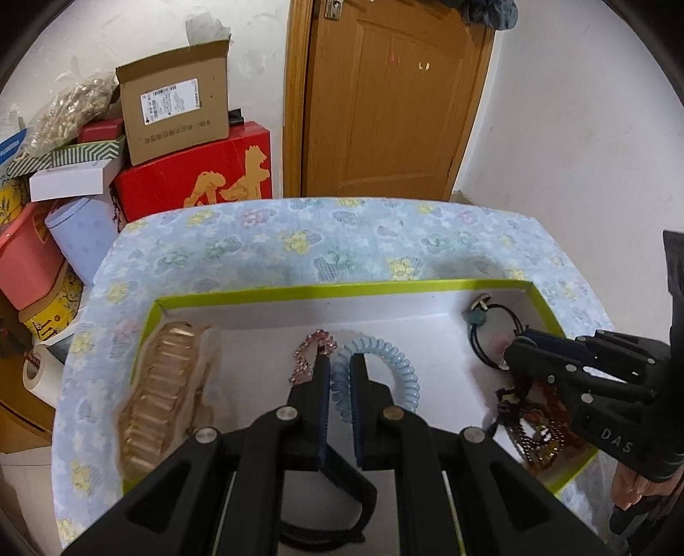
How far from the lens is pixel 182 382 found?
0.090 m

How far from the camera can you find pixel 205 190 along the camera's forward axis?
21.71 inches

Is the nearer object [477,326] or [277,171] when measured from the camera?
[477,326]

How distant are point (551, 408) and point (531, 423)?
0.019 meters

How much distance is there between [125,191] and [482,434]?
0.691 meters

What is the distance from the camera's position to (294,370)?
145 mm

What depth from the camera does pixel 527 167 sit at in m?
0.853

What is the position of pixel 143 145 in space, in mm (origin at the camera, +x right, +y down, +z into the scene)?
(-426, -323, 386)

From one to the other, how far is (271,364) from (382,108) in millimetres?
916

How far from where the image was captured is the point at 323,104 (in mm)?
643

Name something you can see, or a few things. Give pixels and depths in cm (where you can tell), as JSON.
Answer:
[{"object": "red box", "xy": [201, 171], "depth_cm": 50.9}, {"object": "pink rhinestone clip", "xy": [310, 355]}, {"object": "gold clip", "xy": [165, 385], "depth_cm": 8.8}, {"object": "light blue spiral hair tie", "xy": [385, 364]}, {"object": "wooden door", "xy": [385, 99], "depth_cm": 70.7}]

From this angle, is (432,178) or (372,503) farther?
(432,178)

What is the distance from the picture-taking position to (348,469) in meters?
0.099

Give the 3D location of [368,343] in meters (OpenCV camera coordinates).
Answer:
(0.017, 0.028, 0.146)

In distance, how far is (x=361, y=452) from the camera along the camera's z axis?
0.220 feet

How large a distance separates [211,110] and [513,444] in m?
0.706

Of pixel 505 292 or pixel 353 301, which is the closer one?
pixel 353 301

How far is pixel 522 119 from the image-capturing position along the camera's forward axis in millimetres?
761
